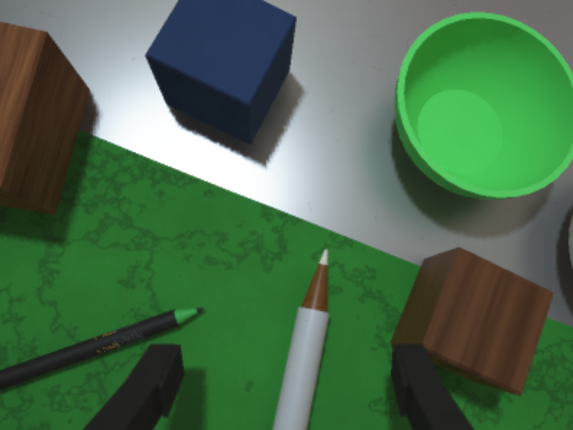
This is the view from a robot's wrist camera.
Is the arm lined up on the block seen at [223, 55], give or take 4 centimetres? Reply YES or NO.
NO
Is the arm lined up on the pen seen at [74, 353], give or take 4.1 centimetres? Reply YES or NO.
NO
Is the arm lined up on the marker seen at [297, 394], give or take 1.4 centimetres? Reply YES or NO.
NO
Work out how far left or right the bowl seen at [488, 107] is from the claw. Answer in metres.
0.104 metres to the right or so.
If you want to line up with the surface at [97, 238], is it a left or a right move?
Left, that's it.
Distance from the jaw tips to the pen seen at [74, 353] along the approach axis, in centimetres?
1.7 centimetres ahead.
